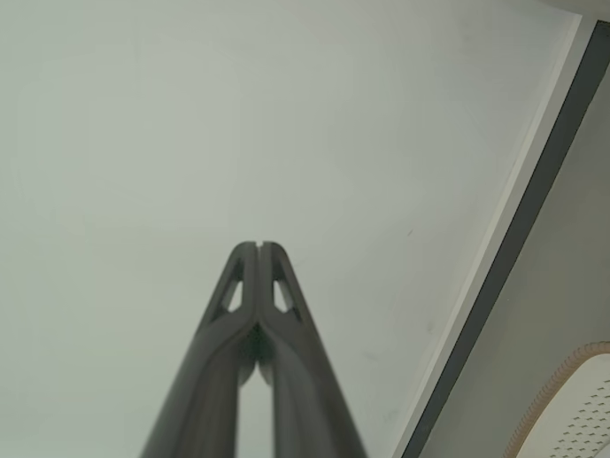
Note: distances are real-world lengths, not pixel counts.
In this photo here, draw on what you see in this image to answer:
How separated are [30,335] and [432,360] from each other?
2.430ft

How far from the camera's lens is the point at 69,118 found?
0.53 meters

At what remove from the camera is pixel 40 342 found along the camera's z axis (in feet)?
2.33

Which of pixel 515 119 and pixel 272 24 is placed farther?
pixel 515 119

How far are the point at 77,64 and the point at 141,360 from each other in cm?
51.9

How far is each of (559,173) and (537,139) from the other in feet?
0.25

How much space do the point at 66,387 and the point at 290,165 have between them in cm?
60.6

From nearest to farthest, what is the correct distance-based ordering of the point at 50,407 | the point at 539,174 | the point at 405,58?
1. the point at 405,58
2. the point at 539,174
3. the point at 50,407

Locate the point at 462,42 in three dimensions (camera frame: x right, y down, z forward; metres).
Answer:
(0.196, -0.234, 0.556)

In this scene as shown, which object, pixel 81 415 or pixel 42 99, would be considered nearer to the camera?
pixel 42 99

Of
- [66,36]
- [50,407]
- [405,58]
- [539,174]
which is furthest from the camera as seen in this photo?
[50,407]

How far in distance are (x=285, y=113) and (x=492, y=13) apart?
0.28 metres

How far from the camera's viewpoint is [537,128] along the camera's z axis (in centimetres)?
62.5

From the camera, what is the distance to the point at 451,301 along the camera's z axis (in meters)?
0.79

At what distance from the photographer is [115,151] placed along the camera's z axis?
0.56 meters

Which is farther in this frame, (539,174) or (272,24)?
(539,174)

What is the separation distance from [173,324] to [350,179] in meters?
0.39

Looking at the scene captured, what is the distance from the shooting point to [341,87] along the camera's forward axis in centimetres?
56.1

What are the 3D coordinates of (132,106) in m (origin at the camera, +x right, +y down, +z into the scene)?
(-0.221, -0.157, 0.532)

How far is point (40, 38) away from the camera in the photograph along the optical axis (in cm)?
47.3

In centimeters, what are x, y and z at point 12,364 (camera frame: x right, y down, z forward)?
(-52.7, 24.5, 72.8)

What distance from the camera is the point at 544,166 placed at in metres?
0.66

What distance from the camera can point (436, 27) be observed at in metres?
0.54
